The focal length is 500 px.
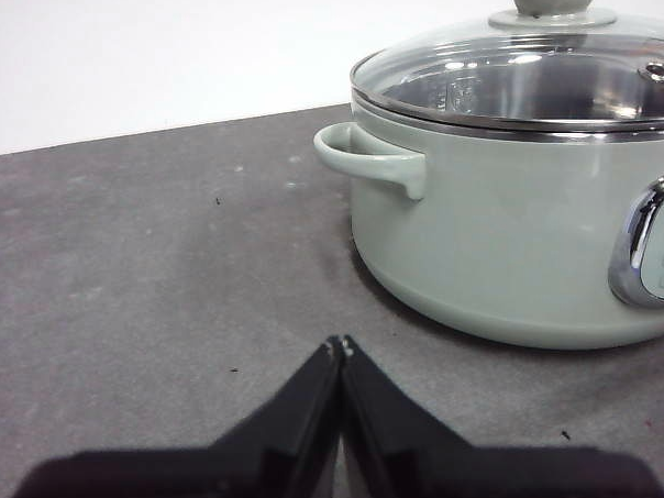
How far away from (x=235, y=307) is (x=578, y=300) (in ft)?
0.717

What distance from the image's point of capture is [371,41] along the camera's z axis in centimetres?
75.6

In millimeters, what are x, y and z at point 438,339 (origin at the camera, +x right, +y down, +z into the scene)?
(65, 56, 307)

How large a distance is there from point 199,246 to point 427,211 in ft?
0.780

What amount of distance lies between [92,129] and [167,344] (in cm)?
51.8

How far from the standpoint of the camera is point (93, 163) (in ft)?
2.100

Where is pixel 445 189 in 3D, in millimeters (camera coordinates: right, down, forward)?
(56, -29, 245)

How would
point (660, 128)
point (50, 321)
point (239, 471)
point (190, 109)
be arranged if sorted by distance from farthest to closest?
point (190, 109) > point (50, 321) > point (660, 128) > point (239, 471)

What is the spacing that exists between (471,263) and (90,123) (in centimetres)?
64.8

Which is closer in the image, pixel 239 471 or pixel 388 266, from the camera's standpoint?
pixel 239 471

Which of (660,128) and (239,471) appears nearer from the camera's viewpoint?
(239,471)

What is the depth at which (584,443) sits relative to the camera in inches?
9.31

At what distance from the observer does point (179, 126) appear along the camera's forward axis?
0.752m

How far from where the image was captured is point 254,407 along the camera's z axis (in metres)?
0.274

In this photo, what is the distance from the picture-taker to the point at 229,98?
2.467 feet

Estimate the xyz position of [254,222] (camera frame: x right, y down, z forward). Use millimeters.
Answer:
(-71, -24, 460)

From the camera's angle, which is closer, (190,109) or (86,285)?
(86,285)

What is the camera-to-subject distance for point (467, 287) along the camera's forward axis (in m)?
0.265

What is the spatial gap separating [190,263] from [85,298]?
0.080 meters

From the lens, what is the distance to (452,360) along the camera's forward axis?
29.0cm

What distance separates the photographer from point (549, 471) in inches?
2.11

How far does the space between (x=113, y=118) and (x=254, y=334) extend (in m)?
0.535

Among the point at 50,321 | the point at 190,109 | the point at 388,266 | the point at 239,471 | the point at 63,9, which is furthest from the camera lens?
the point at 190,109
